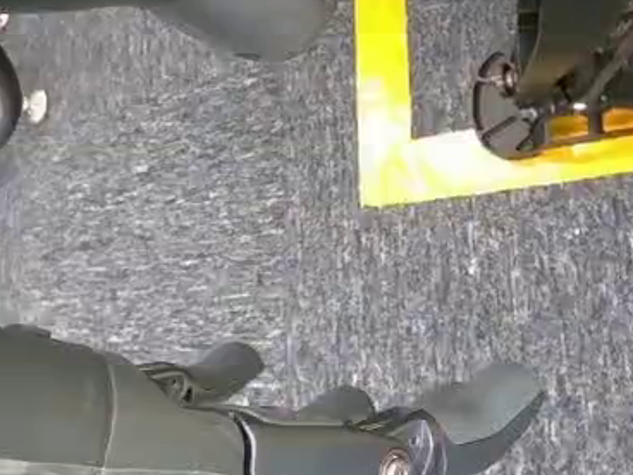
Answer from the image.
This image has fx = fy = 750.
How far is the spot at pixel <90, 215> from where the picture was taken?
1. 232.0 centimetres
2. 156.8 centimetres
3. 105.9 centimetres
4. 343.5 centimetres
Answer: 3
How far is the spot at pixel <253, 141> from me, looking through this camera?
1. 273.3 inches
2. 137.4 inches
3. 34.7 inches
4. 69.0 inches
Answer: 3
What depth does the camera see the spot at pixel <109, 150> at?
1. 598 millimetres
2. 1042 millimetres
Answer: 2
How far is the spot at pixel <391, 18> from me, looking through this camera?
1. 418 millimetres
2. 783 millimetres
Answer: 2
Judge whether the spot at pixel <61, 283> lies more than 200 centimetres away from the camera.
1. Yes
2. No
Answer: 2
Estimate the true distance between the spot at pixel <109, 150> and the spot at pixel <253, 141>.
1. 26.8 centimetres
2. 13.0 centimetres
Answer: 1
